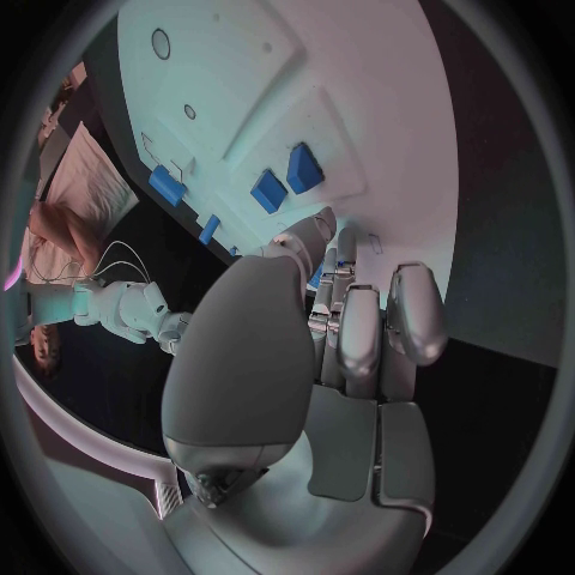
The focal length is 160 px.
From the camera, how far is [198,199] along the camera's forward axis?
0.772ft

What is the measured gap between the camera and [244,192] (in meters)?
0.154

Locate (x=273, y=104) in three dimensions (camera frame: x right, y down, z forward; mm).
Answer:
(-9, -81, 68)

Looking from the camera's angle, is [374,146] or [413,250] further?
[413,250]

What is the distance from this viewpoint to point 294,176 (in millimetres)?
79

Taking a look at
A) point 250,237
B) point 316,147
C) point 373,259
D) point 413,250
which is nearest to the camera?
point 316,147

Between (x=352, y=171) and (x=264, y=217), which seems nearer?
(x=352, y=171)

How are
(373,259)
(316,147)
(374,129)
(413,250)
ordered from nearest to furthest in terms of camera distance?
1. (374,129)
2. (316,147)
3. (413,250)
4. (373,259)

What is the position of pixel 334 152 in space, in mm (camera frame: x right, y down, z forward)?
(24, -59, 75)

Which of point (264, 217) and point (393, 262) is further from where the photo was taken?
point (264, 217)

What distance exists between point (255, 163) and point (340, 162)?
6.7 cm

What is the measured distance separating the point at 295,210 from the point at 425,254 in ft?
0.373

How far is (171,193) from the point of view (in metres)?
0.199

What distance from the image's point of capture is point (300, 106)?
0.062 meters

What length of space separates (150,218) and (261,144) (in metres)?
0.755

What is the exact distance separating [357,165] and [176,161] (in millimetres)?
180

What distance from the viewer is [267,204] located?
0.112 m

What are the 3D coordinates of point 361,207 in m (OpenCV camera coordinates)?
(0.050, -0.045, 0.102)

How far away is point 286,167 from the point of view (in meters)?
0.098

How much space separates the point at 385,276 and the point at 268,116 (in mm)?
150

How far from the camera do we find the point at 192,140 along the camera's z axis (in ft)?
0.397

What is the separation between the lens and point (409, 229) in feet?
0.295

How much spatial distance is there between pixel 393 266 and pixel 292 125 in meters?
0.122
